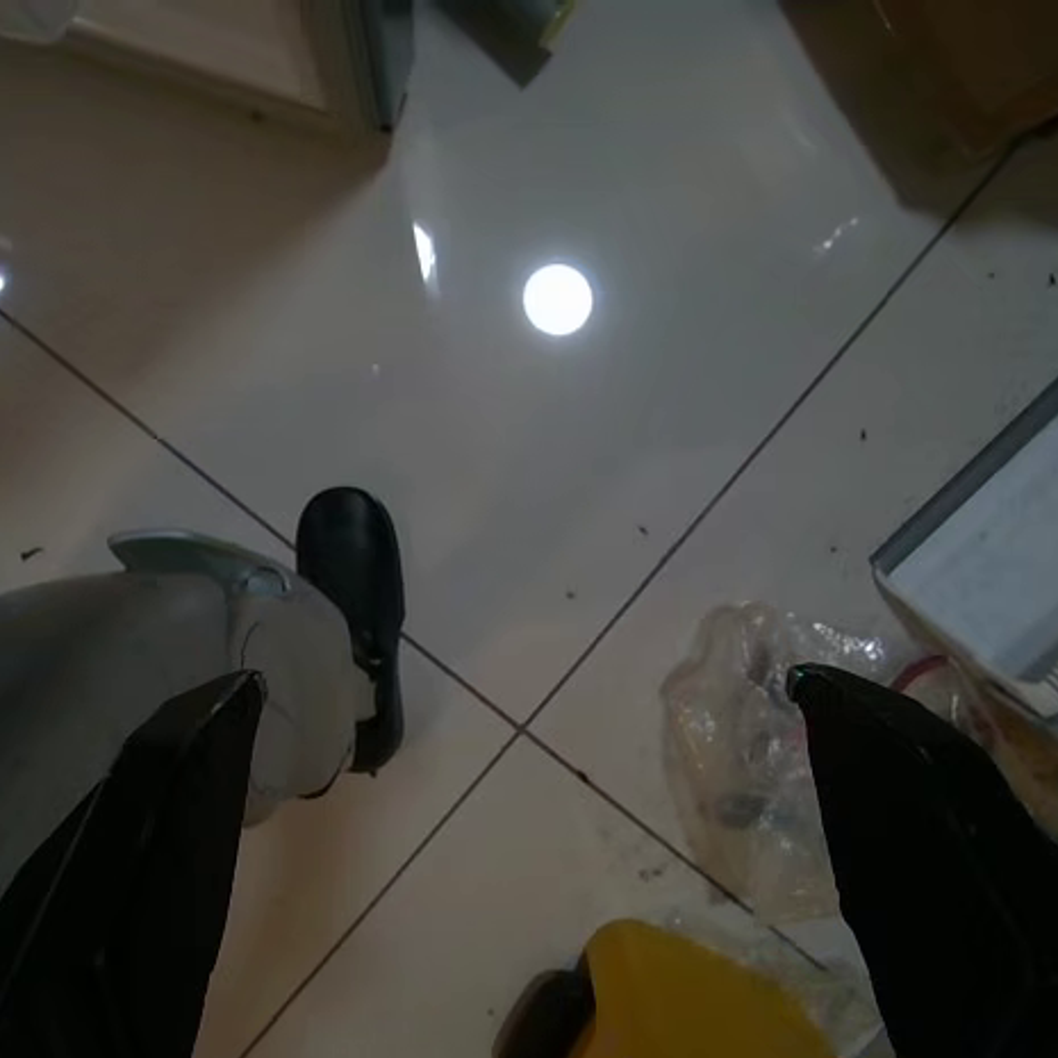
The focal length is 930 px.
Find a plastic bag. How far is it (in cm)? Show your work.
Position in the image: (740, 774)
Edge pixels: (726, 885), (798, 619)
Size in the image = sqrt((798 - 726)**2 + (885 - 619)**2) = 276 px
Actual size ~ 19.1 cm
Depth = focal length * actual size / size in the image = 930 * 19.1 / 276 = 64.4 cm
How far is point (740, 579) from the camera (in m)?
0.61
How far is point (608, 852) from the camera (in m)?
0.63
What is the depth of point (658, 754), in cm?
62.3
